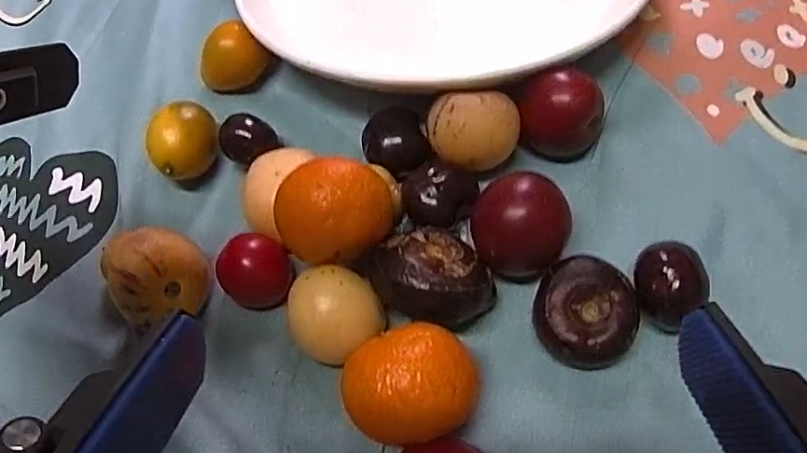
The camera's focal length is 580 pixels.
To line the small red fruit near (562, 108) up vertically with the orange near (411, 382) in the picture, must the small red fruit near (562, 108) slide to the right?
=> no
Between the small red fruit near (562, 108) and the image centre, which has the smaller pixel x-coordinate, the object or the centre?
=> the centre
